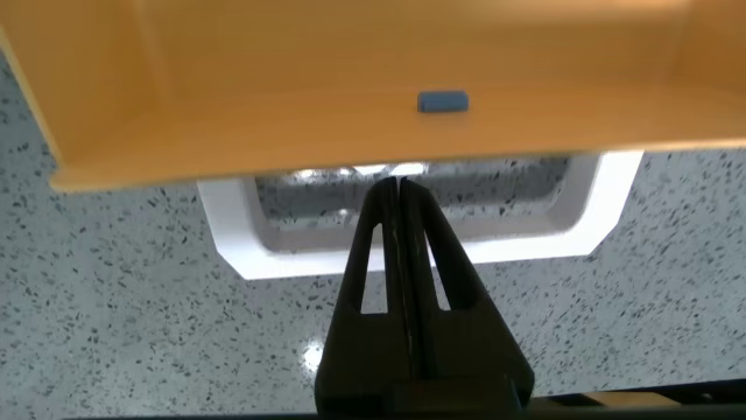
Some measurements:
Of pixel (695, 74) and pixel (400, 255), pixel (400, 255) is higher.
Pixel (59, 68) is 0.049 m above the work surface.
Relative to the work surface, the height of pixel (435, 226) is 0.055 m.
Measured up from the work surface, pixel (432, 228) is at 0.055 m.
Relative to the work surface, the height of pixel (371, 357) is 0.094 m.
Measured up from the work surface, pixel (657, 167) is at 0.000 m.
